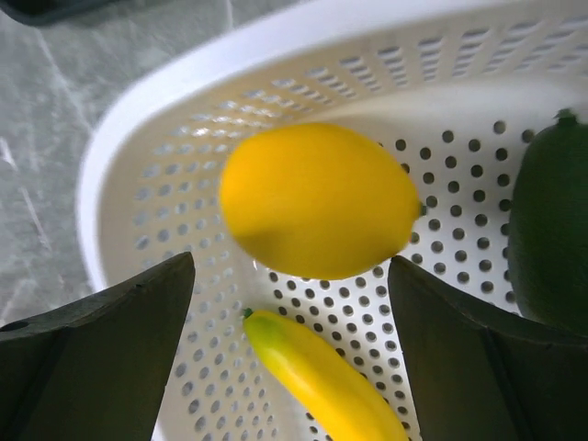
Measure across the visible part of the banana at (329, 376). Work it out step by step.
Actual span ≈ 3.4 cm
Edge pixels: (300, 403), (346, 361)
Apparent span = √((346 - 300)² + (403 - 361)²) = 62 px
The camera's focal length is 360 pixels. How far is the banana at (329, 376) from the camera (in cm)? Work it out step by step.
Depth = focal length · actual span / apparent span = 360 · 3.4 / 62 = 19.7 cm
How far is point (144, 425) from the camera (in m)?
0.105
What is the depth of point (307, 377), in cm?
19.7
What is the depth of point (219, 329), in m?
0.206
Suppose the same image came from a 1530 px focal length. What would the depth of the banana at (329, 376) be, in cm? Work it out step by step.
Depth = focal length · actual span / apparent span = 1530 · 3.4 / 62 = 83.9 cm
